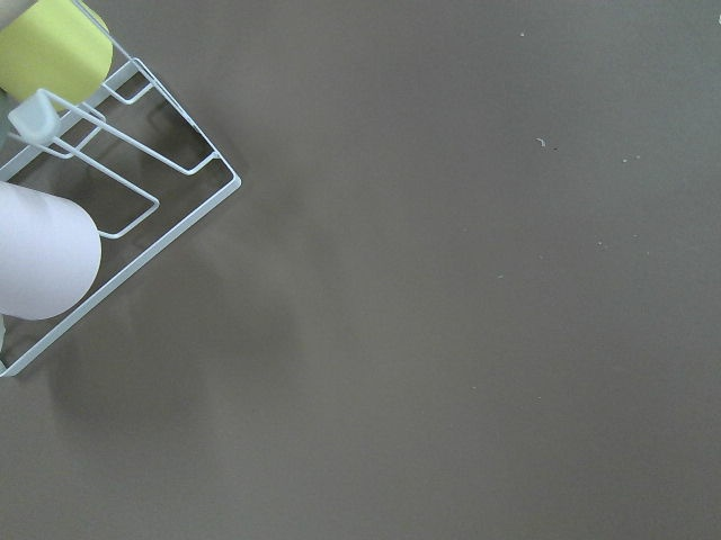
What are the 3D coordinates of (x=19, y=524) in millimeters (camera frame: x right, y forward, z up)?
(-261, 398, -193)

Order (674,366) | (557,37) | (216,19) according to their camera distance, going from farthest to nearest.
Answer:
1. (216,19)
2. (557,37)
3. (674,366)

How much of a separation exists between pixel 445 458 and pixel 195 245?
0.25 m

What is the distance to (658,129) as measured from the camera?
0.39m

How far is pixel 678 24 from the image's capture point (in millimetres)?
394

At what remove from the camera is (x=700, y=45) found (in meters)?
0.39

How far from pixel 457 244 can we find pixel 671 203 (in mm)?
156

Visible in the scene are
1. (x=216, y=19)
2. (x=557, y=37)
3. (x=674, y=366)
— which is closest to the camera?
(x=674, y=366)

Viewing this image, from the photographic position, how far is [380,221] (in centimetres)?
39.8

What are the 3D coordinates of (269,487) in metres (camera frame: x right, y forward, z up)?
(-0.067, 0.383, -0.157)

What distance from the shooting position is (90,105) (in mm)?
425

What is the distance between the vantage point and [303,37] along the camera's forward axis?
422mm

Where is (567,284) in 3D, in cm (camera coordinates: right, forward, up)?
(14.9, 37.9, -0.8)

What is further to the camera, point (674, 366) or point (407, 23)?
point (407, 23)

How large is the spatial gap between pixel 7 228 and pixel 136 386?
6.88 inches

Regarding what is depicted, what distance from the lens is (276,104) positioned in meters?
0.42

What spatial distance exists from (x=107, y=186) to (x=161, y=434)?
0.20 metres

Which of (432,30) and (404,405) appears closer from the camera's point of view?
(404,405)

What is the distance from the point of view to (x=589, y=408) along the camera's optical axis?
36.8cm

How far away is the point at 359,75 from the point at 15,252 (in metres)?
0.27

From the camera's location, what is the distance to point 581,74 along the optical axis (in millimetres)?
396

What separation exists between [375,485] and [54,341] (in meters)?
0.27

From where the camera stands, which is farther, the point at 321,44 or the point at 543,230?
the point at 321,44
